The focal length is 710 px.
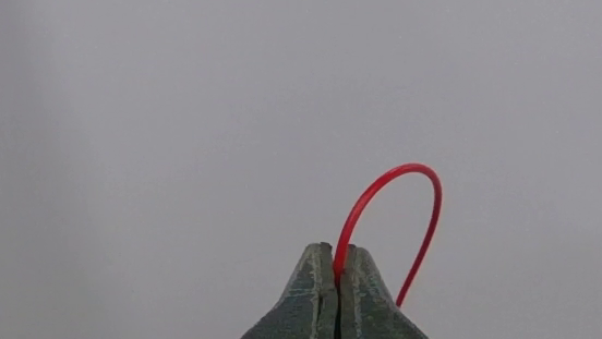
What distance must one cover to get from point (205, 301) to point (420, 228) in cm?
12.8

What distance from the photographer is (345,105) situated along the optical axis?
39.6 cm

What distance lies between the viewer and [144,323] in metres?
0.394

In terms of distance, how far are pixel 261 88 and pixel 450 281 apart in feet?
0.504

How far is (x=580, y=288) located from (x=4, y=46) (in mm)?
350

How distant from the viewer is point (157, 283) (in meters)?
0.394

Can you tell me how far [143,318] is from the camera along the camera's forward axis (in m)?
0.394

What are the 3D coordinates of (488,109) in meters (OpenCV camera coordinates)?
(0.107, -0.034, 0.401)

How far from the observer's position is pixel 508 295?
0.404m

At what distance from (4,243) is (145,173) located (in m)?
0.084

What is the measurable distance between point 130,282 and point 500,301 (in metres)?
0.210

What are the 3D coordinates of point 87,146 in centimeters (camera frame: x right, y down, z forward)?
(-11.5, -1.2, 38.9)

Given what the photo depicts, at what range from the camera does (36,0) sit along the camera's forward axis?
385 millimetres

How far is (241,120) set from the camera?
39.3 cm

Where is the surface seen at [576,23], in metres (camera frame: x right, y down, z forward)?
(0.160, -0.085, 0.402)

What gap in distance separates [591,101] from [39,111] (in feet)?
1.017

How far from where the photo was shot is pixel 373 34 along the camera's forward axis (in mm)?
395

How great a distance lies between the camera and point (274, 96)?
39.3 cm
